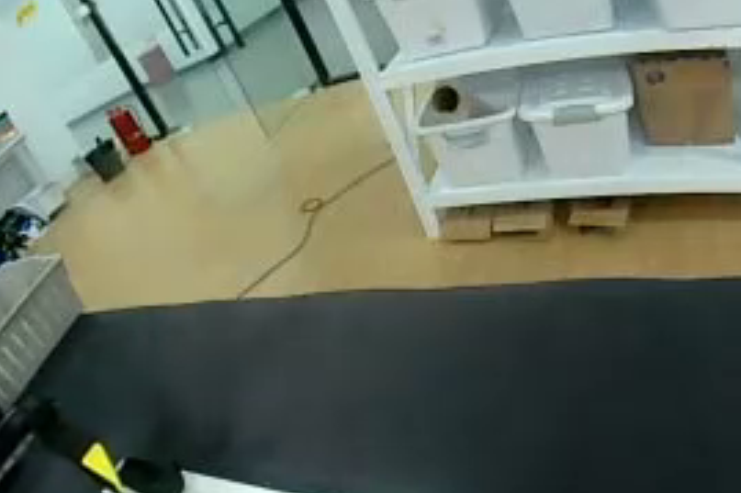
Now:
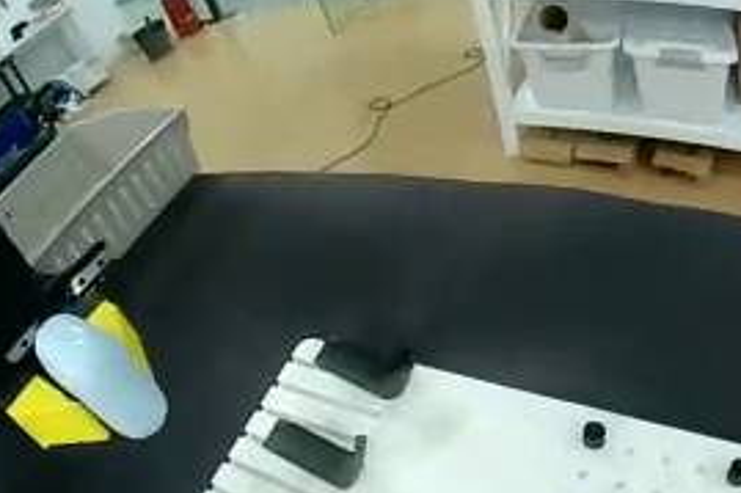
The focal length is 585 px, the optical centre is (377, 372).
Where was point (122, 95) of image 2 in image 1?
[79, 218]
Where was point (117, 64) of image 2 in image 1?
[73, 188]
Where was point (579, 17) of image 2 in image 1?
[475, 93]
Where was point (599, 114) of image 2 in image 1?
[510, 184]
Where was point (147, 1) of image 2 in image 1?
[96, 122]
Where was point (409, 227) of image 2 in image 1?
[217, 349]
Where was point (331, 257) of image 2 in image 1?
[159, 384]
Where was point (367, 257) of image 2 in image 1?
[182, 381]
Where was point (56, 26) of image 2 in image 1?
[11, 153]
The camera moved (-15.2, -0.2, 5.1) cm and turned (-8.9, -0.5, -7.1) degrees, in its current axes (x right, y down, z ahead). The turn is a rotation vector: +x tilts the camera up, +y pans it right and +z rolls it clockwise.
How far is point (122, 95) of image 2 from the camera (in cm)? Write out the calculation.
Match in image 1: (79, 218)
Lens distortion: too large to triangulate
Depth ≈ 334.3 cm
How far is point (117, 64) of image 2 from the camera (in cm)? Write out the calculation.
Match in image 1: (73, 188)
Lens distortion: too large to triangulate
Depth ≈ 399.5 cm
